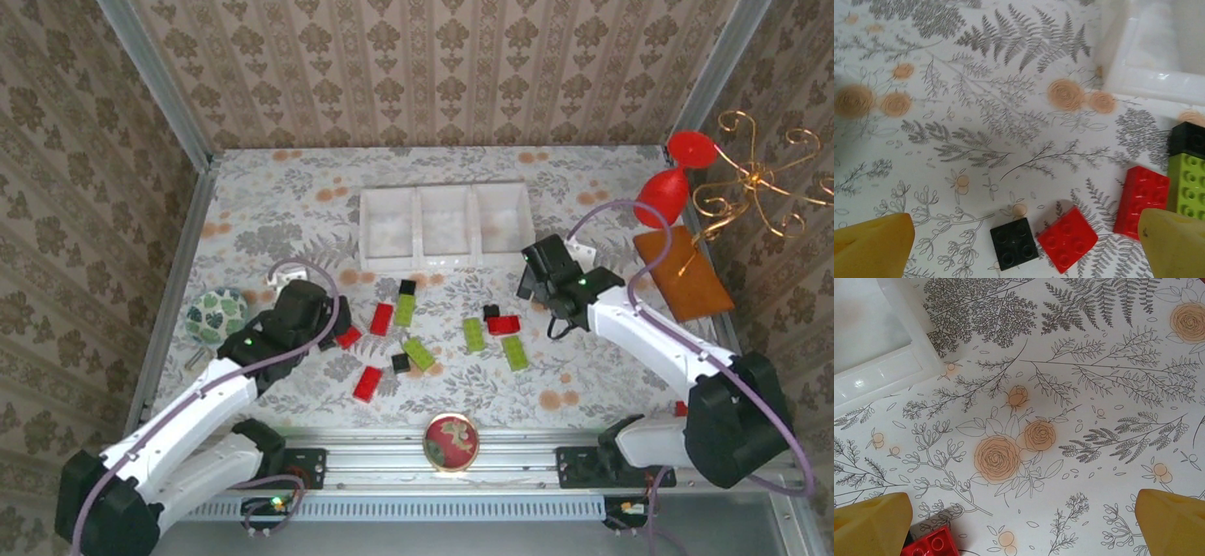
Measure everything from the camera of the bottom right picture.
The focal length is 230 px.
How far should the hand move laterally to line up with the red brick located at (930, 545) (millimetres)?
Estimate: 68 millimetres to the left.
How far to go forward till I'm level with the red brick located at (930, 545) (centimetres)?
Something like 4.1 centimetres.
